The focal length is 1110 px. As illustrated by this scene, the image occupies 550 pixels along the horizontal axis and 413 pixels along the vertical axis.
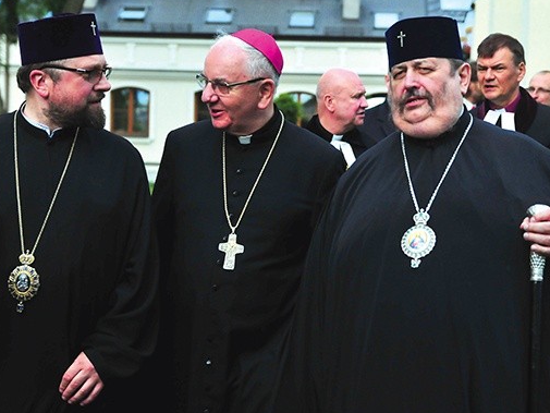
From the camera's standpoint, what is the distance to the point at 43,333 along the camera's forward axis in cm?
447

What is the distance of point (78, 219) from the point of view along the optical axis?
15.0 ft

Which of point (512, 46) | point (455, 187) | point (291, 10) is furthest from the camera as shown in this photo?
point (291, 10)

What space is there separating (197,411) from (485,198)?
168 centimetres

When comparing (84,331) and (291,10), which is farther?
(291,10)

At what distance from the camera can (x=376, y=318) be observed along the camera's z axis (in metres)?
4.03

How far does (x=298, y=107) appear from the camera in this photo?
113 feet

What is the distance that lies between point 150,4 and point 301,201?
41847 mm

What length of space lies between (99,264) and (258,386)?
88 cm

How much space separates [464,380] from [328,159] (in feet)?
5.30

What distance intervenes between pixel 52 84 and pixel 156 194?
2.70 ft

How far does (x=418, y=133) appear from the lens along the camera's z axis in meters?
4.23

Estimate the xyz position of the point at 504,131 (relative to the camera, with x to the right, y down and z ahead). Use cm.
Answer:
(89, -29, 429)

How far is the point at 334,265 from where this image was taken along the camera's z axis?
4238 mm

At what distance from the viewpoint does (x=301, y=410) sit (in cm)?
441

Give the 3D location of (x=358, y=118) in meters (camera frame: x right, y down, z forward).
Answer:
(0.56, -0.59, 7.39)

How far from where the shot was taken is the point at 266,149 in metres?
5.19

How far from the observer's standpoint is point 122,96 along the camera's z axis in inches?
1717

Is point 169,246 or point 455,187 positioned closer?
point 455,187

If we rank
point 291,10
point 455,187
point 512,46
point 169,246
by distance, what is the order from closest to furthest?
point 455,187 < point 169,246 < point 512,46 < point 291,10

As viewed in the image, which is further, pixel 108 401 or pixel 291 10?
pixel 291 10

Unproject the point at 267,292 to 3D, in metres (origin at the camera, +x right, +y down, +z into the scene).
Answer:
(-0.03, 0.38, 4.91)

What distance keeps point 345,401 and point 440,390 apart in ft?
1.36
